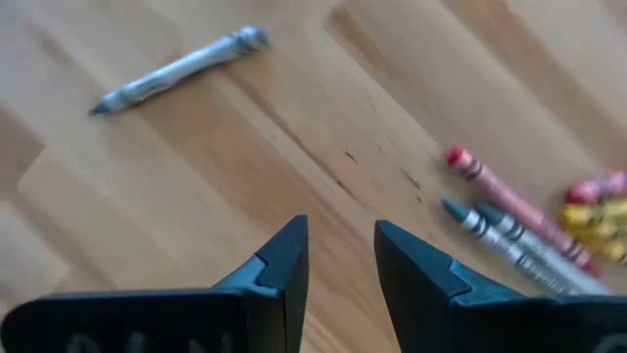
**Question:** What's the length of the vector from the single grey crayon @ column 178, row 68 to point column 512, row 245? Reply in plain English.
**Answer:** I'd say 17.4 cm.

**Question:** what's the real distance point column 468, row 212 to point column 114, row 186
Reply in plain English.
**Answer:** Approximately 17.4 cm.

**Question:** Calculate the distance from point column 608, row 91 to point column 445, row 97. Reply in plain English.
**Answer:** 7.1 cm

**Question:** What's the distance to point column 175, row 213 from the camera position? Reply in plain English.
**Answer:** Its depth is about 16.1 cm.

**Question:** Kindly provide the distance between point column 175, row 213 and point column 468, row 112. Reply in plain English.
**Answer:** It comes to 15.0 cm.

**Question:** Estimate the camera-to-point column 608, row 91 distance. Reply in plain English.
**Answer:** I'd say 14.0 cm.

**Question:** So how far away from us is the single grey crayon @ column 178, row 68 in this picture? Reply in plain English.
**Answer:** 14.4 cm from the camera.

